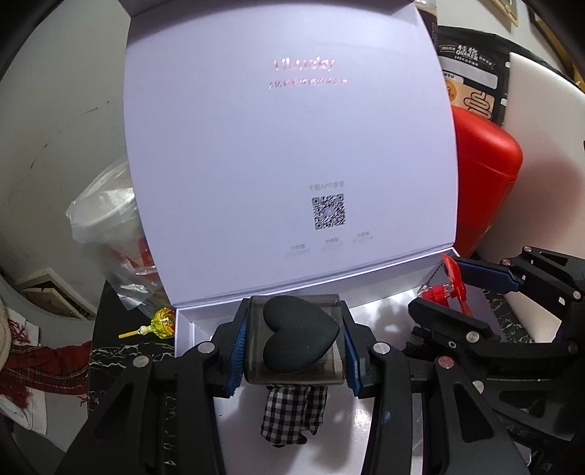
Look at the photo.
### Can you measure the spot at [139, 92] to the spot at [339, 258] in centimetres?
About 16.5 cm.

### Can you measure the spot at [321, 360] to the spot at [278, 358] in centimetres?
About 1.8 cm.

### Can you measure the spot at [377, 158] to the spot at [403, 372] in centimetres?
About 11.4 cm.

### What's the depth of the spot at [403, 372] in this frame in centimetres?
About 6.1 cm.

